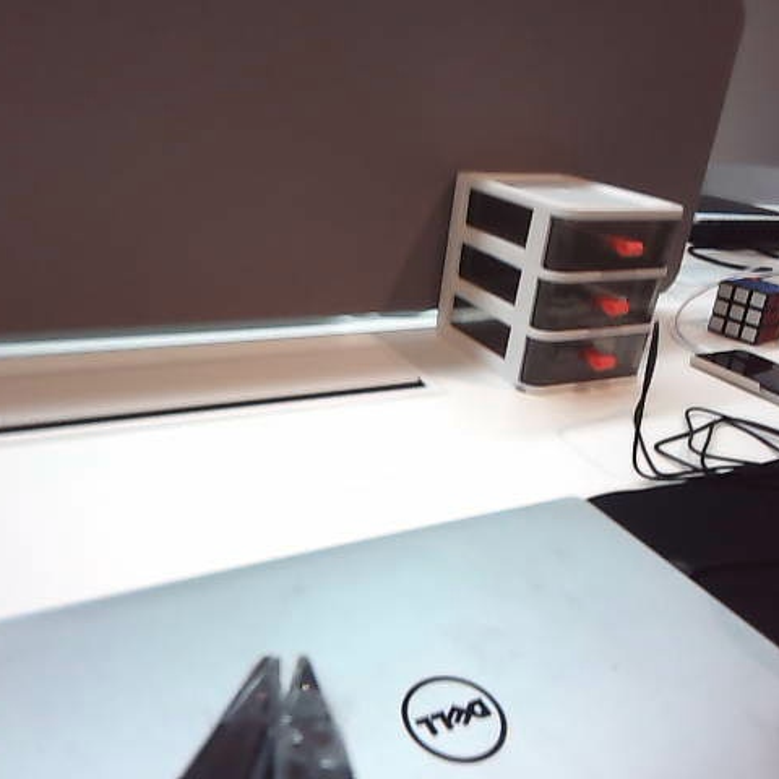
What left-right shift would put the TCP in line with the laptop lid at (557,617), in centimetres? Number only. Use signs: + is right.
+9.9

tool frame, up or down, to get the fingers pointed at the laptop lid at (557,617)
down

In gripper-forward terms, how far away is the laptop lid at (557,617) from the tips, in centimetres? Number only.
18.2

